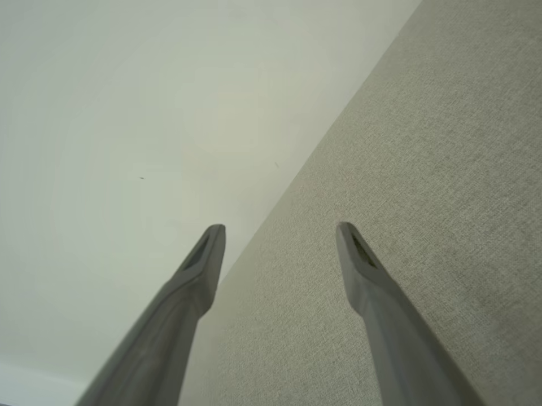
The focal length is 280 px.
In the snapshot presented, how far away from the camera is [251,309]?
35.6cm

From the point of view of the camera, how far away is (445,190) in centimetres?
18.0

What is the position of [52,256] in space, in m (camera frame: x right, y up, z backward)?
(-0.598, -0.147, -0.776)

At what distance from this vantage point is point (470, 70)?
20.9cm

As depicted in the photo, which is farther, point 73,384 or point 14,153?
point 73,384

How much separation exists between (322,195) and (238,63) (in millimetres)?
360

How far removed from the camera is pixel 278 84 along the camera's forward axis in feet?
1.856

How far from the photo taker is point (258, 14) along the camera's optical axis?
512 millimetres

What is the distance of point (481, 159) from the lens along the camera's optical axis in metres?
0.167

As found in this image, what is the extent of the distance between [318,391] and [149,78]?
594 millimetres

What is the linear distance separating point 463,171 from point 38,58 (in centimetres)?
71.6

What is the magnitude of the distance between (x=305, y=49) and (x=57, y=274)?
87.9 cm

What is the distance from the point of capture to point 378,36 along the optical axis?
20.49 inches

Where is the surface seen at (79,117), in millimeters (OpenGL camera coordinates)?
(-392, 176, -599)

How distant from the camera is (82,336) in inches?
36.52

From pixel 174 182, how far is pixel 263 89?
296 millimetres

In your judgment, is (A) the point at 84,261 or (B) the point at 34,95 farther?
(A) the point at 84,261

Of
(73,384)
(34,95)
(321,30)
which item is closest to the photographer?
(321,30)

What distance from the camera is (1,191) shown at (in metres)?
0.681

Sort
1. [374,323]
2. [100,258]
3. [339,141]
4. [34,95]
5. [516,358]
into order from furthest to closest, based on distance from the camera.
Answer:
1. [100,258]
2. [34,95]
3. [339,141]
4. [516,358]
5. [374,323]

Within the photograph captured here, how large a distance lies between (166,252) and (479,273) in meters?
0.748

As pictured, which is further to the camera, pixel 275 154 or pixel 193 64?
pixel 275 154

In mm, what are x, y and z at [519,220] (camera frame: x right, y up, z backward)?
(131, -9, -134)
